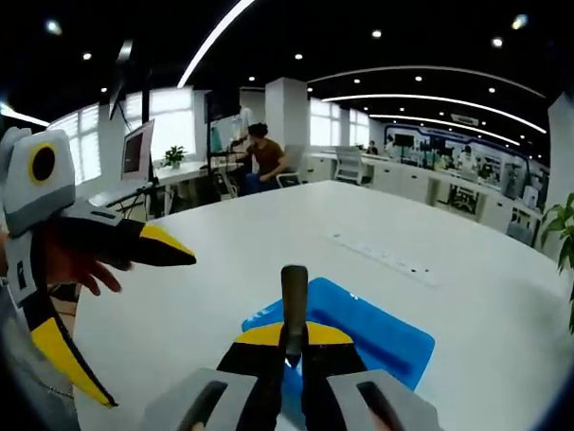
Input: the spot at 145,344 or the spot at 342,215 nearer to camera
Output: the spot at 145,344
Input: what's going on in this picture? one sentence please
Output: a gripper with black and yellow jaws holds a dark, pointed object above a blue item on a white table, with another gripper at the left and an office with people in the background.
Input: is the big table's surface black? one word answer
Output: no
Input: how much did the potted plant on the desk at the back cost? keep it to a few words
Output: can't tell from a photo
